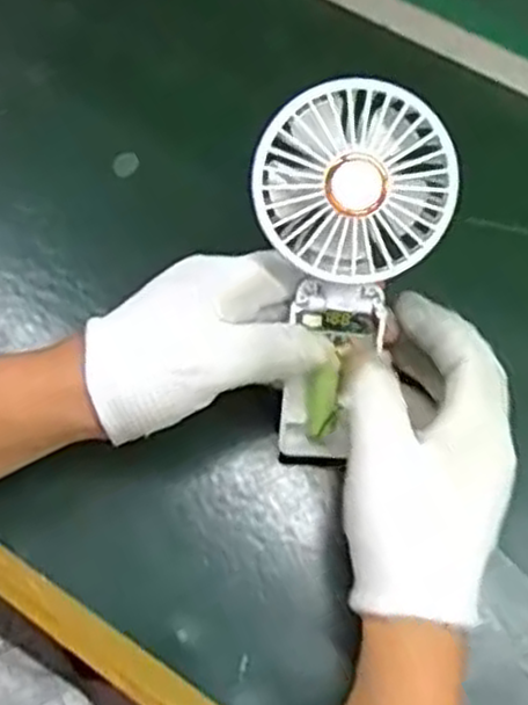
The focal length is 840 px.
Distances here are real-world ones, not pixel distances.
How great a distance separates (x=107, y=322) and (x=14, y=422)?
61 millimetres

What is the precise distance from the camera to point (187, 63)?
509 mm

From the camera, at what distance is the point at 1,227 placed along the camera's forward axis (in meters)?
0.487

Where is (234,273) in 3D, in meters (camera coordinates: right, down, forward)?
(-0.014, -0.038, 0.388)

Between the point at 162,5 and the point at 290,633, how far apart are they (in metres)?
0.382

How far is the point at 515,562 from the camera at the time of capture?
1.427ft

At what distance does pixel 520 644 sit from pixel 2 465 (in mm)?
258

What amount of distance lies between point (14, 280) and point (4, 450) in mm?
122

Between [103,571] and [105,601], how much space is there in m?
0.014

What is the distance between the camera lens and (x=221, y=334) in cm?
38.3

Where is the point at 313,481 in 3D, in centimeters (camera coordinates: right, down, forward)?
(2.5, 6.3, 43.6)

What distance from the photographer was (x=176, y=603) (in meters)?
0.433

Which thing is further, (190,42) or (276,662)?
(190,42)

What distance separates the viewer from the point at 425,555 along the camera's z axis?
35.9 cm

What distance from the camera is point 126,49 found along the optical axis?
51.9cm

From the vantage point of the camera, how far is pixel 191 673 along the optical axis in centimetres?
42.3

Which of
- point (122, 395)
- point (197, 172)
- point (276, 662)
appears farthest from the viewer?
point (197, 172)

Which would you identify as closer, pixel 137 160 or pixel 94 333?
pixel 94 333

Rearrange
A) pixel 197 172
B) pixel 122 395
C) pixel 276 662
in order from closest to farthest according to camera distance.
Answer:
1. pixel 122 395
2. pixel 276 662
3. pixel 197 172

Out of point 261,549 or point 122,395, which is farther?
point 261,549

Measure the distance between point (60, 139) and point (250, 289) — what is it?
0.633 ft

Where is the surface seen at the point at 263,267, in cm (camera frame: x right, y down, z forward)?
(0.0, -4.0, 38.8)

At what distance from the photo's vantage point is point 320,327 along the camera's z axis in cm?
39.7
